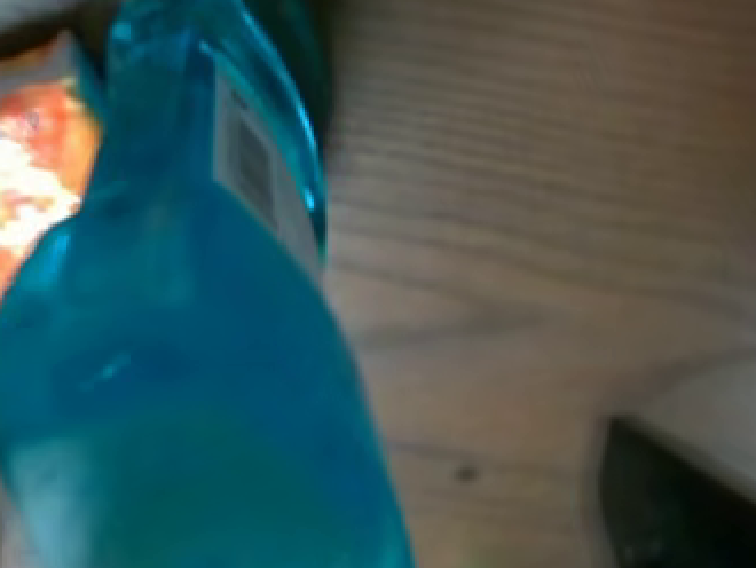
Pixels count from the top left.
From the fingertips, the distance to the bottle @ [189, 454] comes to 28 millimeters.
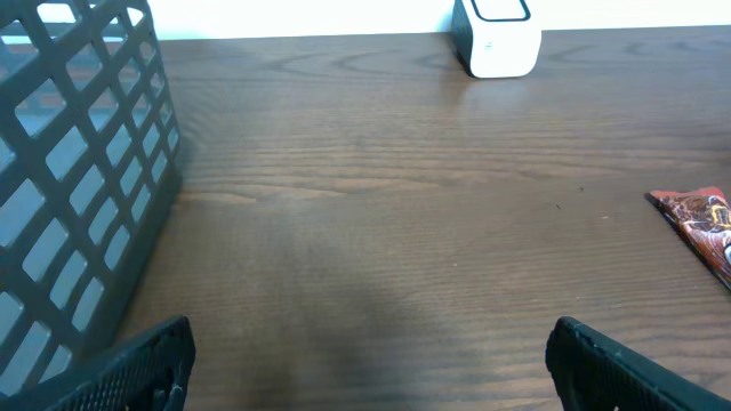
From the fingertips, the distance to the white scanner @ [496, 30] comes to 436 millimeters.
